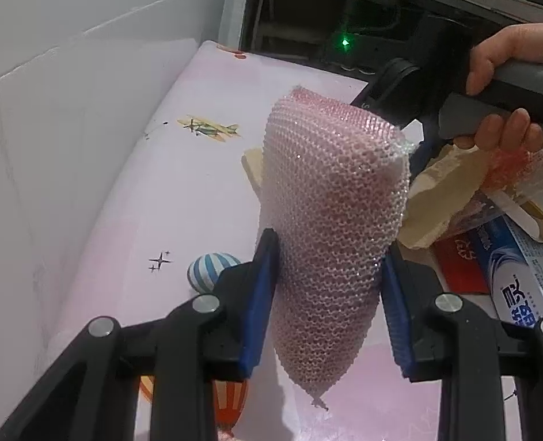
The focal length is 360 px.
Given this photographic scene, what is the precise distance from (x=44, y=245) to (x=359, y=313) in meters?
0.19

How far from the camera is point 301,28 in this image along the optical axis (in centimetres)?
150.4

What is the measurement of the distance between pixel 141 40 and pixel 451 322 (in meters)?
0.36

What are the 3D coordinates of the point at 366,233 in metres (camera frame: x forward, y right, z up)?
(0.099, 0.027, -0.004)

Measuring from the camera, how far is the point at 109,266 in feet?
0.73

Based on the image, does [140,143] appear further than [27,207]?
Yes

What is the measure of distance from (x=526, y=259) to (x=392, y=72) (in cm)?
16.6

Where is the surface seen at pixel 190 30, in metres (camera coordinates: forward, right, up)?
(0.541, -0.152, 0.320)

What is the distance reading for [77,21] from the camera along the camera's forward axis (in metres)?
0.18

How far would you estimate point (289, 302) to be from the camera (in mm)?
117

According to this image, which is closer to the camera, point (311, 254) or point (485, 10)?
point (311, 254)

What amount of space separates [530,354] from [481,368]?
0.02m

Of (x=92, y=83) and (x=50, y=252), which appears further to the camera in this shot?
(x=92, y=83)

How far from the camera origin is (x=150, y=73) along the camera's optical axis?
1.209 feet

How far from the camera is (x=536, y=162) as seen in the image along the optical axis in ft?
0.73

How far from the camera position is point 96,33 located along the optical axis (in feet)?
0.70

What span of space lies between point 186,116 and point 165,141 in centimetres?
6.3

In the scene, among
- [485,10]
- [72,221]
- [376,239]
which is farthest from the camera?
[485,10]

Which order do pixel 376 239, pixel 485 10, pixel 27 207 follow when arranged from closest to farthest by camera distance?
pixel 376 239
pixel 27 207
pixel 485 10

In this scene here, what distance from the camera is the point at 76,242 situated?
0.756 feet

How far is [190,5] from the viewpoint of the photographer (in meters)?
0.49

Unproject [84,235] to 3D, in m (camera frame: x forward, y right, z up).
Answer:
(0.244, -0.143, -0.017)

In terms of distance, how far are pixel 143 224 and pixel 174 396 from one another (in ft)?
0.71
